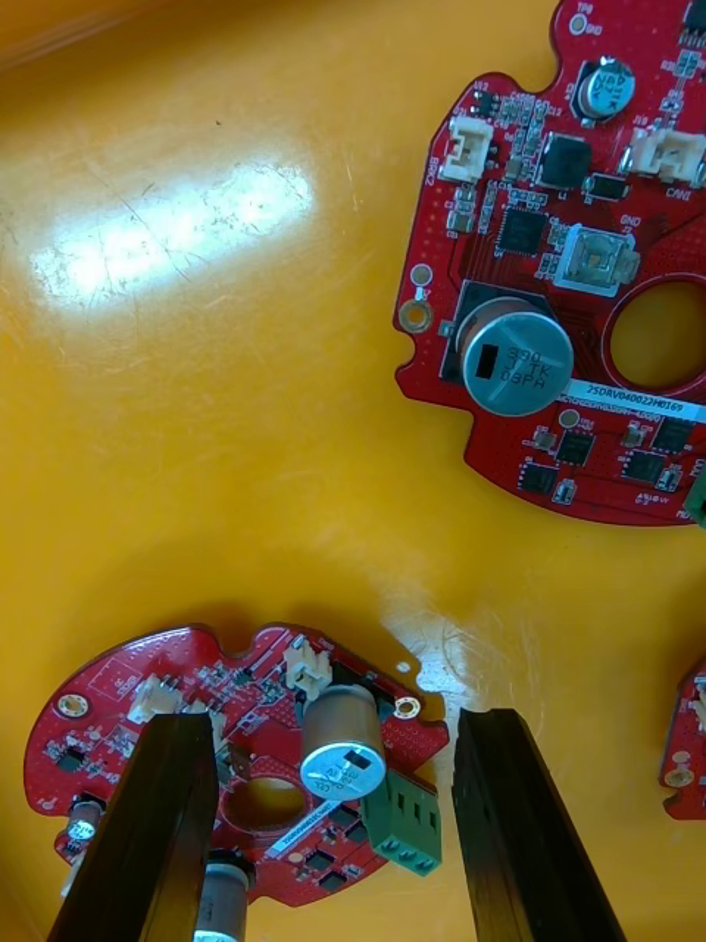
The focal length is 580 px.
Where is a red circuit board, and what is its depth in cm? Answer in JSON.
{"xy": [669, 69], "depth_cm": 8.1}
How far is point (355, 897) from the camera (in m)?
0.150
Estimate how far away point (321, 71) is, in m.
0.096
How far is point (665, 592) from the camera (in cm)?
11.8
